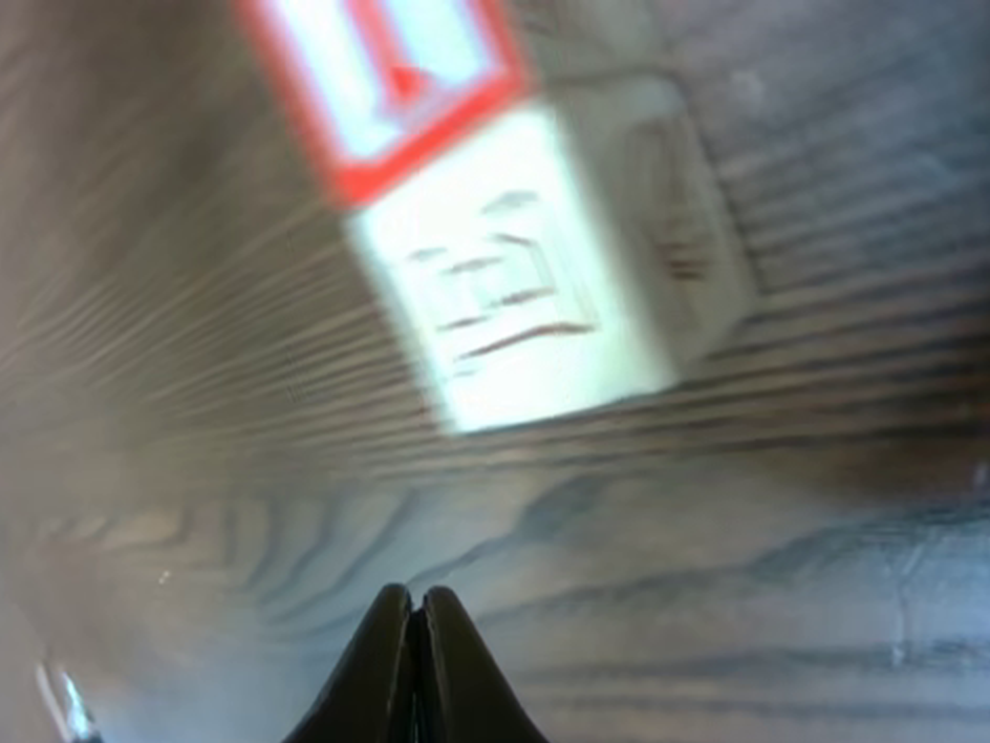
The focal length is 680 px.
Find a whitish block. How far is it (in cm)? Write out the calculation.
Location: (552, 252)
Endpoints: (498, 118), (611, 401)
Span in the image = sqrt((611 - 498)^2 + (401 - 118)^2) = 305 px
Physical span ≈ 4.6 cm
Distance = focal length * physical span / span in the image = 680 * 4.6 / 305 = 10.3 cm
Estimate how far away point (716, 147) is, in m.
0.082
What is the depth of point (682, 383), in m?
0.096
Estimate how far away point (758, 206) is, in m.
0.081
